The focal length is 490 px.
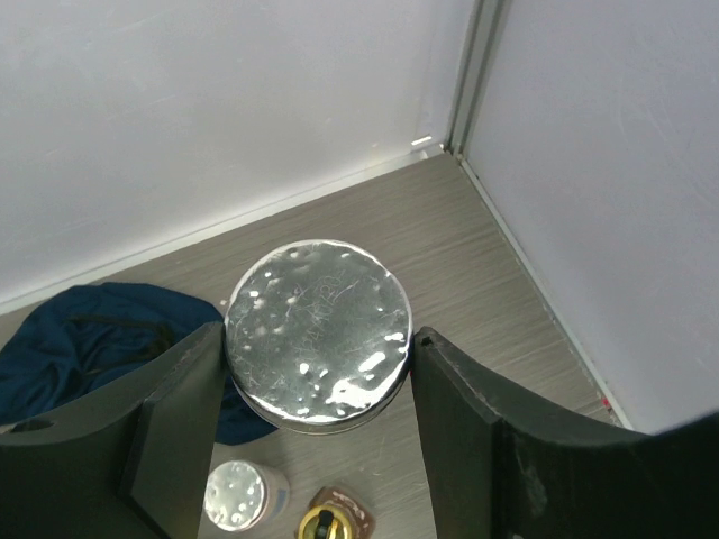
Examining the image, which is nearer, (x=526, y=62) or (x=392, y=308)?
(x=392, y=308)

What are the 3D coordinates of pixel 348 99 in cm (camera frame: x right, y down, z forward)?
(-1.5, -21.5, 61.8)

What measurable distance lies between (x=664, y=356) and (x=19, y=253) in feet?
2.518

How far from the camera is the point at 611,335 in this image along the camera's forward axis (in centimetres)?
57.3

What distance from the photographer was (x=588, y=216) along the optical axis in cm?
54.2

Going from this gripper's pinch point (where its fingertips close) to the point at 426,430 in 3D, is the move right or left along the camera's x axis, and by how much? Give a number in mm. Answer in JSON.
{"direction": "right", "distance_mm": 30}

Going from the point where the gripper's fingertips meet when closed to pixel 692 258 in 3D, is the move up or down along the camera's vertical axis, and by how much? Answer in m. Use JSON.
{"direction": "up", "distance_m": 0.029}

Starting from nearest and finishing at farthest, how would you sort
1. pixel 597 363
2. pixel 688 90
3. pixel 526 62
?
pixel 688 90
pixel 526 62
pixel 597 363

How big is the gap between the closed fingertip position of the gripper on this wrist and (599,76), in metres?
0.428

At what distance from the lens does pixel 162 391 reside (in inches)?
3.52

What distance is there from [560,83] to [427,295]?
0.961 feet

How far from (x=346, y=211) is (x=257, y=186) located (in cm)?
13.3

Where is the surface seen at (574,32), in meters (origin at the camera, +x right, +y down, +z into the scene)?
(0.198, -0.220, 0.464)

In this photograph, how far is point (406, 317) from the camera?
0.442 feet

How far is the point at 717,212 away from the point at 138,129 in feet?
1.801

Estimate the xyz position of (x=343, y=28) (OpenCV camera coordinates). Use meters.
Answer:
(-0.019, -0.260, 0.526)

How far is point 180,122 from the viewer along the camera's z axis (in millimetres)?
540

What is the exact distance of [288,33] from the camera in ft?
1.646

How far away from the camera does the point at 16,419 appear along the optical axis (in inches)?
23.13

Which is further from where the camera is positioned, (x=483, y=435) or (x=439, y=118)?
(x=439, y=118)

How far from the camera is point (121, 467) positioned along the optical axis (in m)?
0.069

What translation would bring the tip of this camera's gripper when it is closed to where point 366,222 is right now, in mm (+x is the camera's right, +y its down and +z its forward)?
(23, -87, 560)

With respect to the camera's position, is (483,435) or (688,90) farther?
(688,90)

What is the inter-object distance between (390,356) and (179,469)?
61 mm

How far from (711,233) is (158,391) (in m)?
0.449

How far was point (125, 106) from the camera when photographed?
0.493m

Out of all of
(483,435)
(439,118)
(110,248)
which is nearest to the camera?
(483,435)
